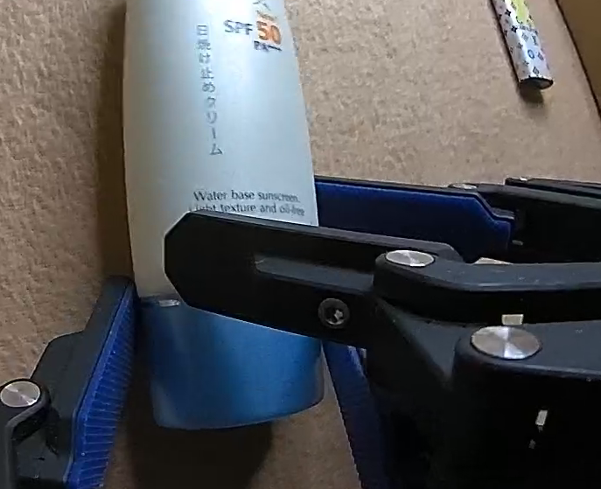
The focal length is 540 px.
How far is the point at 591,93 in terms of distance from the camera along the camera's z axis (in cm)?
28.8

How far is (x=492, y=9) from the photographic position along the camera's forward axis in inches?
9.99

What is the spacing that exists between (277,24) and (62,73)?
66 mm

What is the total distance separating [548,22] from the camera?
0.28 meters

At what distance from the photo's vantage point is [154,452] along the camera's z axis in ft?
0.45

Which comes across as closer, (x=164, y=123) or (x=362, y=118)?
(x=164, y=123)

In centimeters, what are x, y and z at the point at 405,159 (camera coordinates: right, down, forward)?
(4.0, -3.1, 20.3)

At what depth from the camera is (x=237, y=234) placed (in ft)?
0.30

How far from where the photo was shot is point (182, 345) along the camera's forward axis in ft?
0.37

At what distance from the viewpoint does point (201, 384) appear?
0.11 metres

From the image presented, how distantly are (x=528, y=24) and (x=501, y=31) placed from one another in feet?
0.05

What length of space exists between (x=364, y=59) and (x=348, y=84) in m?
0.01

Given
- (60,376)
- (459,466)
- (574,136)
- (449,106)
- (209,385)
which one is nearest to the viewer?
(459,466)

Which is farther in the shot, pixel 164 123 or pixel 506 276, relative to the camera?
pixel 164 123

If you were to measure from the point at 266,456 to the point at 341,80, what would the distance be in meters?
0.13

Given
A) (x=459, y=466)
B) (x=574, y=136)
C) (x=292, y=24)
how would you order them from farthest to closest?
(x=574, y=136), (x=292, y=24), (x=459, y=466)

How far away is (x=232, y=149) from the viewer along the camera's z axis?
0.12m

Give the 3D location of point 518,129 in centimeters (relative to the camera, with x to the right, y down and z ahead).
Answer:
(10.6, -5.1, 24.4)

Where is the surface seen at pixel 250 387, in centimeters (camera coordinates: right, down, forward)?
(-1.0, 3.0, 11.2)

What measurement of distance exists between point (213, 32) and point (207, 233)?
0.05 m

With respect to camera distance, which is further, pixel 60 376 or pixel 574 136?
pixel 574 136

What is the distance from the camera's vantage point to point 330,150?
186 millimetres

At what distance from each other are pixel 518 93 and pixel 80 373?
0.780 feet
